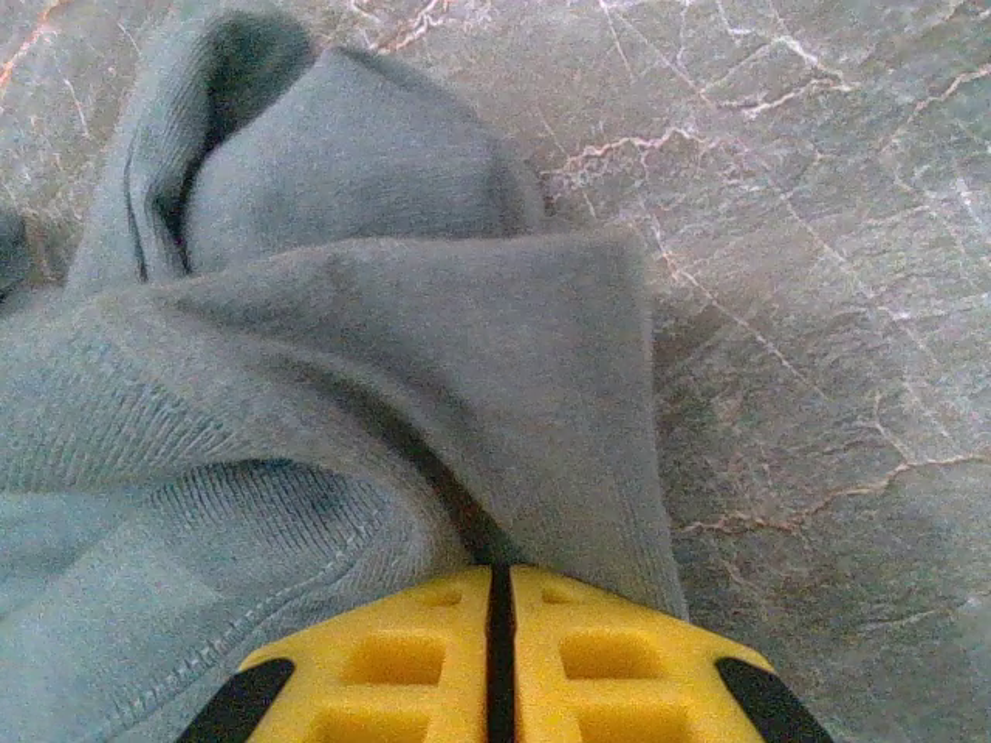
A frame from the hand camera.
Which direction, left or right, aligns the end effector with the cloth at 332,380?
left
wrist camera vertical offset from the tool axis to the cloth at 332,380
up: 30 millimetres
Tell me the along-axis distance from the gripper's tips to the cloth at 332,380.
14 millimetres
